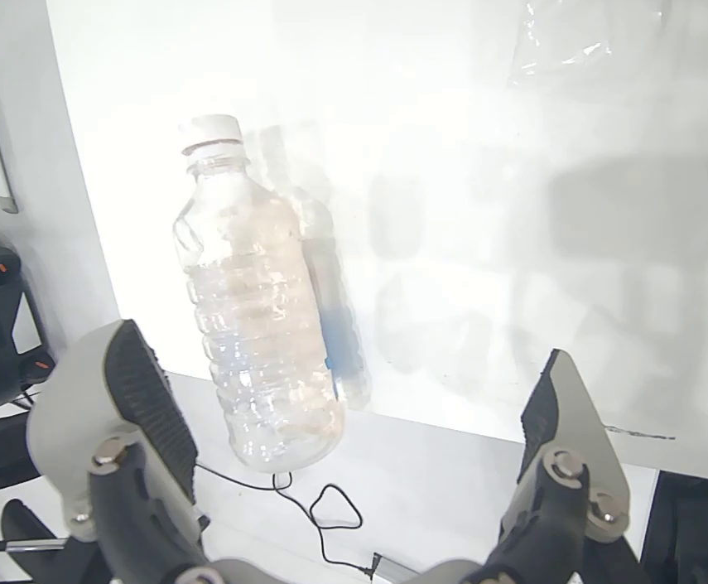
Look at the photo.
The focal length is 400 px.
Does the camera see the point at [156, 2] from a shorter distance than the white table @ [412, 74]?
No
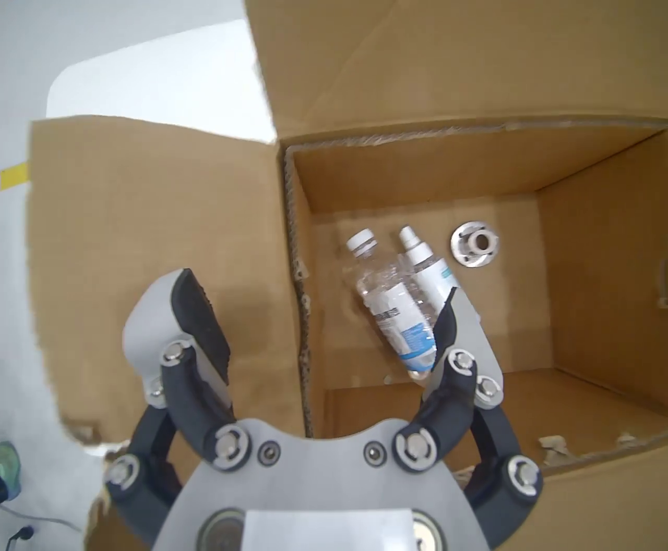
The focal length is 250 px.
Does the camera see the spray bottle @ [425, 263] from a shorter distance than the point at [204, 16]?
Yes
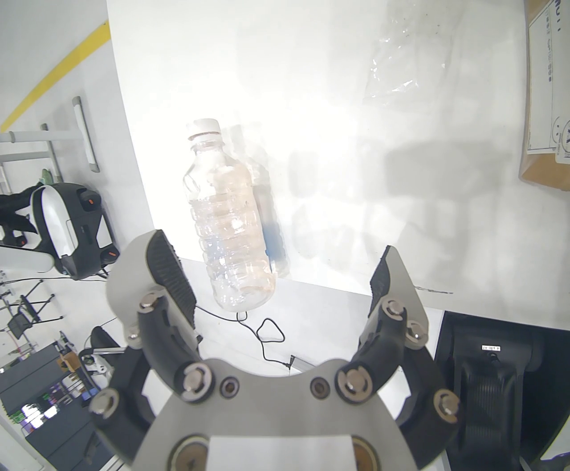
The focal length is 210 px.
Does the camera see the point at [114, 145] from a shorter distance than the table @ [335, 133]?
No
